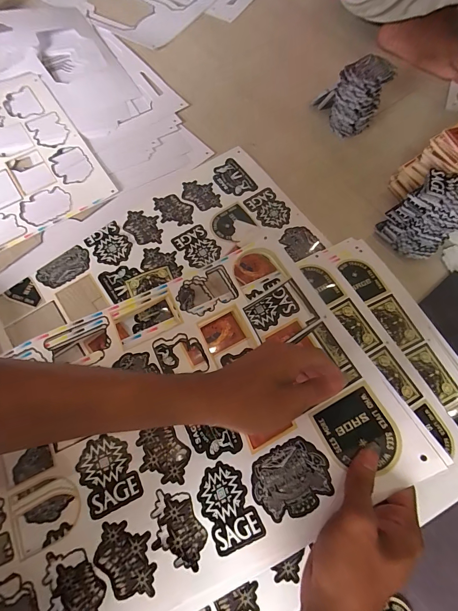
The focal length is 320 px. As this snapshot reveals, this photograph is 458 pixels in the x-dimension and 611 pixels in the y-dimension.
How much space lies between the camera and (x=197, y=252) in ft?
1.605

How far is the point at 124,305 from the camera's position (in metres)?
0.421

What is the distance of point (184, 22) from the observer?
67.7 cm

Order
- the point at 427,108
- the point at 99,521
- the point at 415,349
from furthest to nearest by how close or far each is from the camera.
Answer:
the point at 427,108 → the point at 415,349 → the point at 99,521

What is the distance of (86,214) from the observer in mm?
510

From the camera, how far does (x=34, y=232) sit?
0.492 metres

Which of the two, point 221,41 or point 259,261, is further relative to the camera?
point 221,41

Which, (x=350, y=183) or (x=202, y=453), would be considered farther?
(x=350, y=183)

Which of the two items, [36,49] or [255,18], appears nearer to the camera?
[36,49]

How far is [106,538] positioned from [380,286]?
1.465 feet

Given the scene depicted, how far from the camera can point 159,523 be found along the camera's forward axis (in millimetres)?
332

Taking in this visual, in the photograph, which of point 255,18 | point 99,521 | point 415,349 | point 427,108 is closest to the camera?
point 99,521

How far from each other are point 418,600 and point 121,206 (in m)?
0.639

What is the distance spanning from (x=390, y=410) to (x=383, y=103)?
1.953ft

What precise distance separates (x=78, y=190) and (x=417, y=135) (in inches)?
24.12

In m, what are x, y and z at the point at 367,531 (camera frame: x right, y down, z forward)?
(0.099, 0.161, 0.226)

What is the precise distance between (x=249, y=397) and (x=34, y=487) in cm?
27.4

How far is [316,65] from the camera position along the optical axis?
0.779 metres

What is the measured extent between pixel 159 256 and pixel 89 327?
0.484ft

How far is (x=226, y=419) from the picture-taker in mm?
249

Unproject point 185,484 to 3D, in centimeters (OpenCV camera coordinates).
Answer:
(-4.8, 19.5, 34.5)

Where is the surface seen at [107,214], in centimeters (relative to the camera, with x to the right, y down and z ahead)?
(-19.4, -14.6, 50.8)

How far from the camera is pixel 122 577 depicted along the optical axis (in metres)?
0.313
